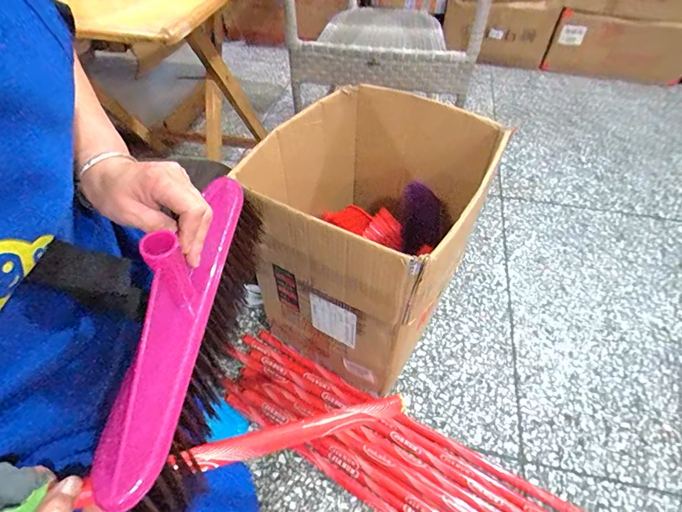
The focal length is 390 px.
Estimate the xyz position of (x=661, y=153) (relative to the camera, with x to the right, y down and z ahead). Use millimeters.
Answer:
(1246, -398, 1518)

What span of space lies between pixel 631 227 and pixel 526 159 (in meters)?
0.41

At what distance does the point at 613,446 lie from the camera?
82.6cm

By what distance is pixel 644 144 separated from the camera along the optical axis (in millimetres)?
1556

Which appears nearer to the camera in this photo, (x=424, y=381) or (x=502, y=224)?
(x=424, y=381)

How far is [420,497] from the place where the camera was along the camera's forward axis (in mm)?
736

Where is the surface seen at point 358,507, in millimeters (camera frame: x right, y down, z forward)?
(33, 479, 745)

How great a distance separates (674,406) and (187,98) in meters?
1.71

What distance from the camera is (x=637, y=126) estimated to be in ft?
5.24

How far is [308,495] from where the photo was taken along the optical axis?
0.76 metres

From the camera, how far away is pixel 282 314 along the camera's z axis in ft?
2.79

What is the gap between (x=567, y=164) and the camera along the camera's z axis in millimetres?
1482

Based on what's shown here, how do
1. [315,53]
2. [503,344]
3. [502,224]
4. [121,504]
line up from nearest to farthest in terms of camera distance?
[121,504]
[503,344]
[315,53]
[502,224]

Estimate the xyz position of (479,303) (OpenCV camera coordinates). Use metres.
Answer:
(0.373, 0.128, 1.053)

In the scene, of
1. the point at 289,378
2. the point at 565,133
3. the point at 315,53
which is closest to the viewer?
the point at 289,378

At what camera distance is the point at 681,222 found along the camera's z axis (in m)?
1.28

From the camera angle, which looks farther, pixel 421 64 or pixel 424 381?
pixel 421 64

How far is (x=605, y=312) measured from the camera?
1.05 m

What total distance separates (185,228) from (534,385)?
88.7 centimetres

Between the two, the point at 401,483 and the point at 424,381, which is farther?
the point at 424,381

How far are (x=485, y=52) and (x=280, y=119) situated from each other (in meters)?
1.28

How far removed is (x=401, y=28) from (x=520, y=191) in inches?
26.45

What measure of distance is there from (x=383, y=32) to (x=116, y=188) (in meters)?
1.23
